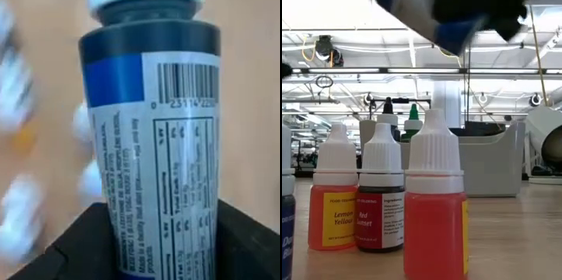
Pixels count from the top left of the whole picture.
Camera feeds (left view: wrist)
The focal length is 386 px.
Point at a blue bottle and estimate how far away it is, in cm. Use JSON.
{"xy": [149, 110], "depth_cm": 7.7}
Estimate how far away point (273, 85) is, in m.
0.28
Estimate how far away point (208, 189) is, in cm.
8.2
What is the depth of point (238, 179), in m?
0.25
